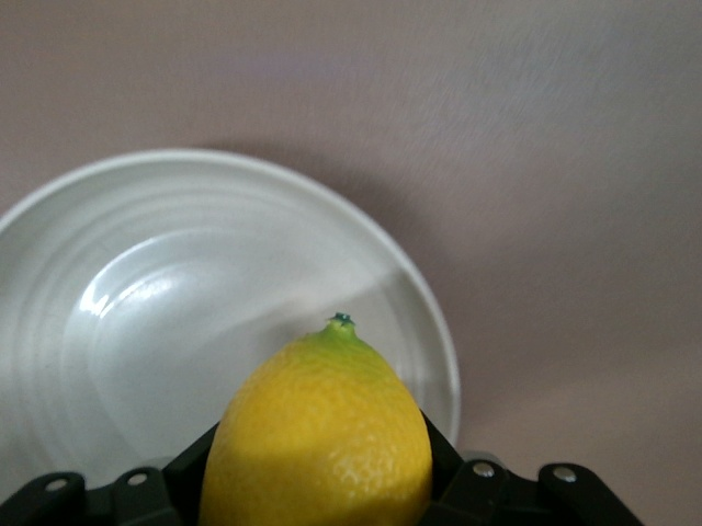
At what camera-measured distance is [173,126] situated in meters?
0.16

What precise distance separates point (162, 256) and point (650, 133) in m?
0.19

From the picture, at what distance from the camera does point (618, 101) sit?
0.527 feet

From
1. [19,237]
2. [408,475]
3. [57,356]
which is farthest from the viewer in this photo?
[57,356]

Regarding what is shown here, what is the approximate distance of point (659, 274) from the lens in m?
0.17

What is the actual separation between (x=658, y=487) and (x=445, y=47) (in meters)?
0.21

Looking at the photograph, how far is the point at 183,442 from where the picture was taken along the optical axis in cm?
17.8

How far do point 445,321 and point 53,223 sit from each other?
0.498 feet

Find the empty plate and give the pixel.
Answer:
[165,318]

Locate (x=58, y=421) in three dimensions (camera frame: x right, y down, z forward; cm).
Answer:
(-12.0, 6.4, 17.1)

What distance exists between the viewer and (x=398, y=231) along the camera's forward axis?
0.17 m

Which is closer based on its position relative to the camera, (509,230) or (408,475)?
(408,475)

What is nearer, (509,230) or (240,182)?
(240,182)

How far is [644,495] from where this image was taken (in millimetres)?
193

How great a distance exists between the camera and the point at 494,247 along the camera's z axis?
0.561ft

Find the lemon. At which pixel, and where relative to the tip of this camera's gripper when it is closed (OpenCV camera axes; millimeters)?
(318, 427), offset (3, -22, -67)

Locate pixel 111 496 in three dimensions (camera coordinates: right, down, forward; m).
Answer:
(-0.058, 0.055, 0.100)

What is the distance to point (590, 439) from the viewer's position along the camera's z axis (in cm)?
18.8

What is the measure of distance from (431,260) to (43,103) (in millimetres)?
161
